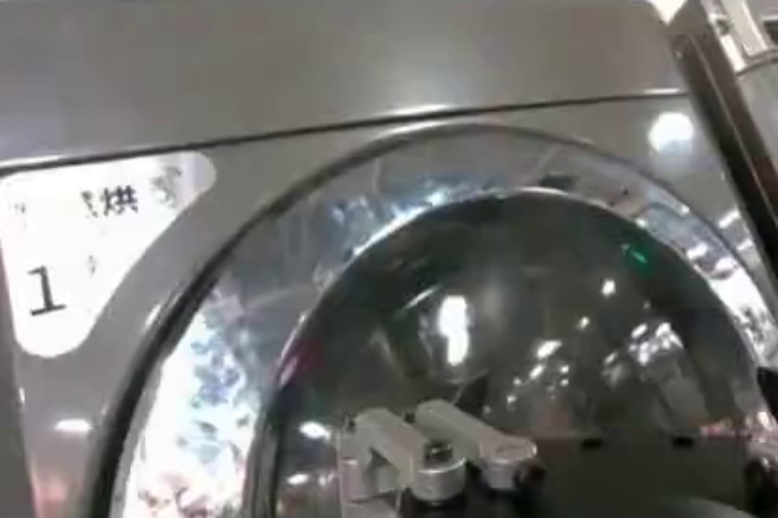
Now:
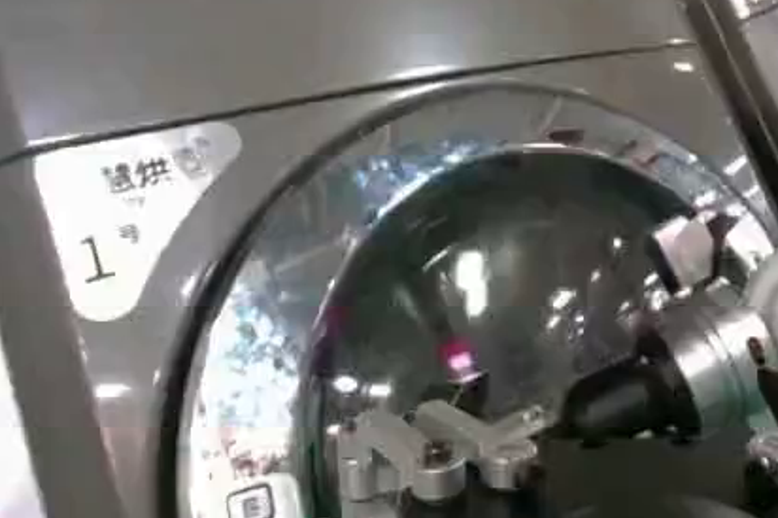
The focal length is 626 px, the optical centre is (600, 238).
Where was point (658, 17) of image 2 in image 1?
[652, 66]
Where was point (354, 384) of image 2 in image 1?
[319, 430]
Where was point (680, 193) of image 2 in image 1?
[671, 245]
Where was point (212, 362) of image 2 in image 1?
[160, 406]
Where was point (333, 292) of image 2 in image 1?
[302, 329]
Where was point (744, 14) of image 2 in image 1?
[740, 67]
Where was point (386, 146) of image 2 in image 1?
[371, 182]
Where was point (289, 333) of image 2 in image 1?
[250, 375]
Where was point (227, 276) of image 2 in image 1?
[186, 312]
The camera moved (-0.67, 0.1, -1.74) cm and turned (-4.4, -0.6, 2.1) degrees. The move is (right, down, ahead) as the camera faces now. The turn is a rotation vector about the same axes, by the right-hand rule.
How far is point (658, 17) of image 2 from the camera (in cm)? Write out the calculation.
Match in image 1: (652, 66)
Lens distortion: small
Without the rotation = (652, 66) rotated by (4.4, 0.6, -2.1) degrees = (653, 11)
Disparity in y = 11 − 17 = -6 px, too small to triangulate
Depth ≈ 75.1 cm
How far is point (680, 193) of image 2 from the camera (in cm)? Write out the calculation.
Match in image 1: (671, 245)
Lens distortion: small
Without the rotation = (671, 245) rotated by (4.4, 0.6, -2.1) degrees = (677, 194)
Disparity in x = 677 − 680 = -3 px, too small to triangulate
Depth ≈ 61.2 cm
